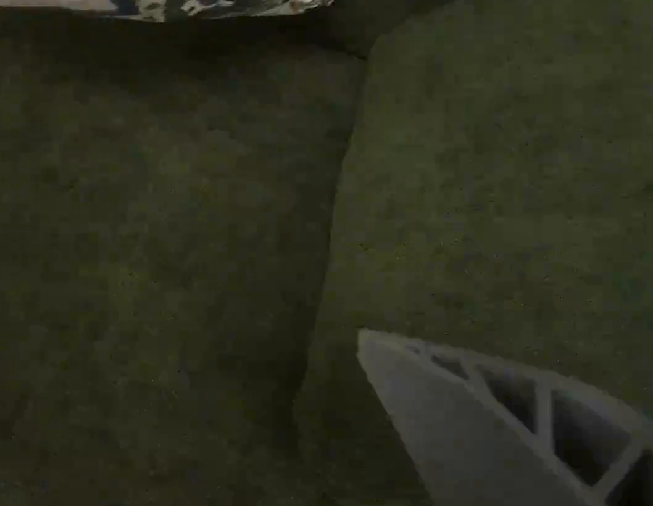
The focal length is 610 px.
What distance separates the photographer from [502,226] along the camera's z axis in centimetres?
39.0

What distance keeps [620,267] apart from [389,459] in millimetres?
162

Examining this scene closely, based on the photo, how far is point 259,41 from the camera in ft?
2.149

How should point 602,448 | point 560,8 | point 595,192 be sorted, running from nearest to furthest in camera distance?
point 602,448 → point 595,192 → point 560,8

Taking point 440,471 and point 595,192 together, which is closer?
point 440,471

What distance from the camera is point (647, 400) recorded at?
0.309 meters

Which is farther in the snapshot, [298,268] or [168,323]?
[298,268]

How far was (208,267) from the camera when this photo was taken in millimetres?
479

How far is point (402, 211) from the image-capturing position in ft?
1.419

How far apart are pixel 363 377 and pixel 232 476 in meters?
0.122

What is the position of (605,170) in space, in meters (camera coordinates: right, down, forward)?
(0.170, -0.048, 0.387)

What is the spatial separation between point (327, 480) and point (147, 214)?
0.800 feet

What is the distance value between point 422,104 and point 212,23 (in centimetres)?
28.1

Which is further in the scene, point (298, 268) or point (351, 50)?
point (351, 50)

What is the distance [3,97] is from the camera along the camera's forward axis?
0.482 meters

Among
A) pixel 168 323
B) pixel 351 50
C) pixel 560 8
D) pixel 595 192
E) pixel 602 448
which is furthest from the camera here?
pixel 351 50

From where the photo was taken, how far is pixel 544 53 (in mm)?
472

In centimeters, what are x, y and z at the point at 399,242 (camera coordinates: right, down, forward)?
(4.9, -0.6, 41.7)

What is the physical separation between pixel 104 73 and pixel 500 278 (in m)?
0.402

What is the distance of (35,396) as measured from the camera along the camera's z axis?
391 mm

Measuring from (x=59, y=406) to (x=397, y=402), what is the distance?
0.356m

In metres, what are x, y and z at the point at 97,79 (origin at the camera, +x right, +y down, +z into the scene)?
(-0.213, -0.166, 0.536)

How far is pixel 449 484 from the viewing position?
0.094 metres
